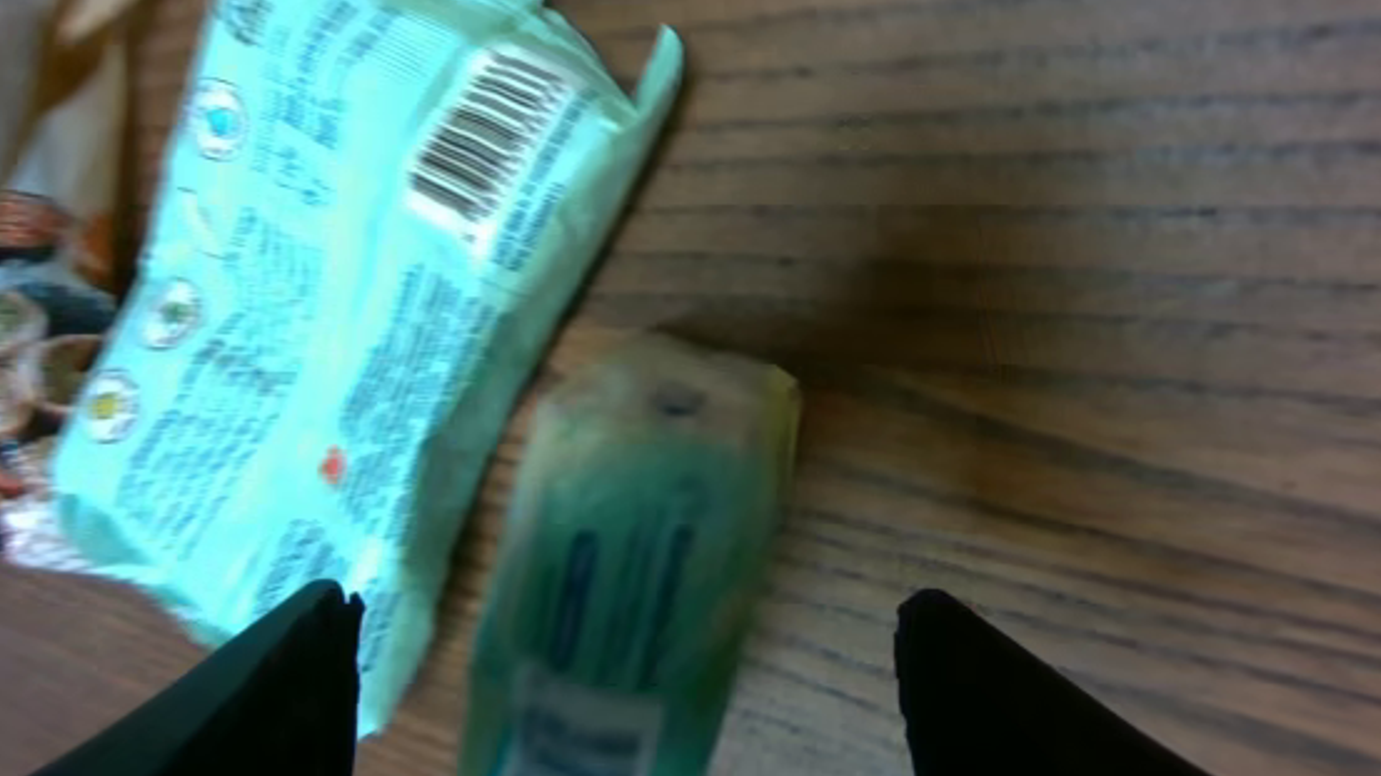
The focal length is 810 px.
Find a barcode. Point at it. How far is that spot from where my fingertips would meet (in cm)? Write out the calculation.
Where the fingertips would meet: at (648, 628), depth ≈ 9.5 cm
Barcode: at (493, 126), depth ≈ 11.1 cm
Ahead = object depth - fingertip depth = 11.1 - 9.5 = 1.6 cm
Right of the fingertips ≈ -2.1 cm
Down from the fingertips ≈ -6.3 cm
Straight-line distance = √(ahead² + right² + down²) = √(1.6² + (-2.1)² + (-6.3)²) = 6.8 cm
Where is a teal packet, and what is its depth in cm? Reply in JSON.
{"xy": [415, 135], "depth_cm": 11.2}
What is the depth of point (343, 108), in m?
0.116
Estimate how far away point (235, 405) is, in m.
0.135
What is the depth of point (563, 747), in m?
0.080
